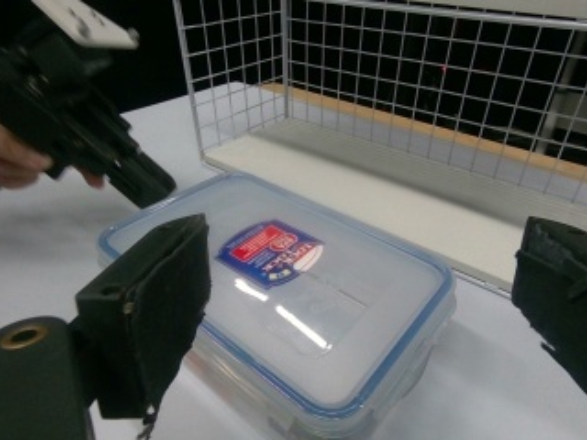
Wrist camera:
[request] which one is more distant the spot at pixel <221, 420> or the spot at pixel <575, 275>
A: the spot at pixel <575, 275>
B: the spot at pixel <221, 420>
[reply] B
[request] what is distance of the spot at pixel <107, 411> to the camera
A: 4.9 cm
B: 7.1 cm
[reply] B
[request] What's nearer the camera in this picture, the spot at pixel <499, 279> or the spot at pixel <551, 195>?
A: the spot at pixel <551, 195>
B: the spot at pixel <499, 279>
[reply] B
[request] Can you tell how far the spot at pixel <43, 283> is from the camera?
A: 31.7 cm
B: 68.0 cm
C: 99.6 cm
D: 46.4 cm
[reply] A
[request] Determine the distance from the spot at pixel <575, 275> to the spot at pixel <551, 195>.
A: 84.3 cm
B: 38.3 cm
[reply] B
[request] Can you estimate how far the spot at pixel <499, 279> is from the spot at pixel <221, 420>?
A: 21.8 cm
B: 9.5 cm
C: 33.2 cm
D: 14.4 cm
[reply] A
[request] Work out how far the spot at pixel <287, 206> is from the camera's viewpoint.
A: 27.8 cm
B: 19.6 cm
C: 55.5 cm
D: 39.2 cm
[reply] A
